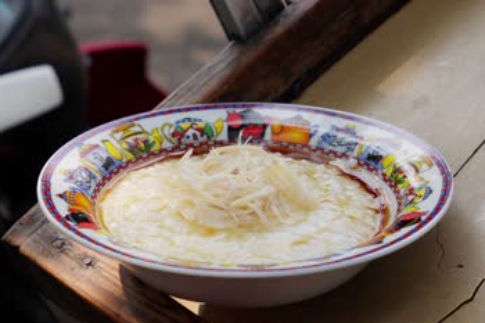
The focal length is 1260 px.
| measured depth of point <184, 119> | 66.7 centimeters |
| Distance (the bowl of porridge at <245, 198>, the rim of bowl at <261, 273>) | 6.6 centimeters |
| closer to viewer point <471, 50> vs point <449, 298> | point <449, 298> |
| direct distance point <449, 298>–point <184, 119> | 17.5 centimeters |
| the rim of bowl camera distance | 52.5 centimeters |
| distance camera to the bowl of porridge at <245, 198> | 58.3 centimeters |
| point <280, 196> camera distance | 59.4 centimeters |
